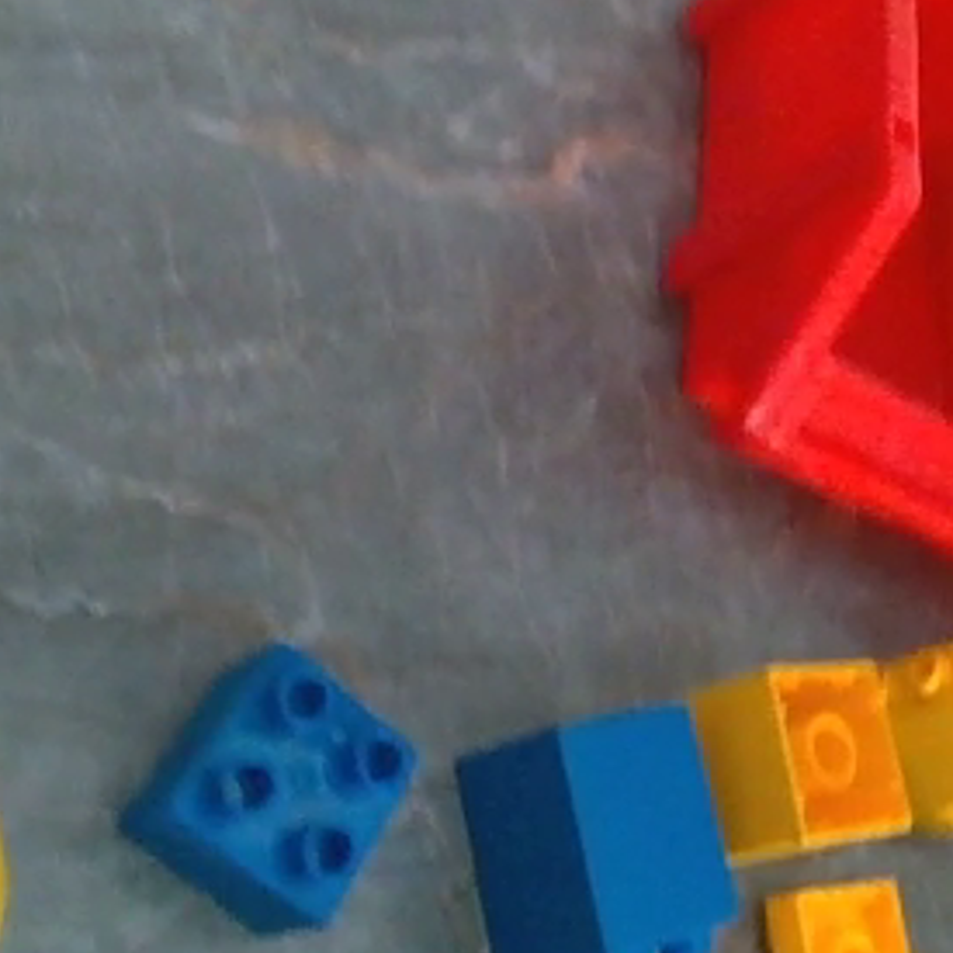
Knock the yellow brick at [798, 743] into the blue block at [597, 847]: which way does the blue block at [597, 847] go on camera, right or left?
Answer: left
To line the yellow brick at [798, 743] up vertically with the blue block at [597, 847] in the picture, must the yellow brick at [798, 743] slide to the right?
Answer: no
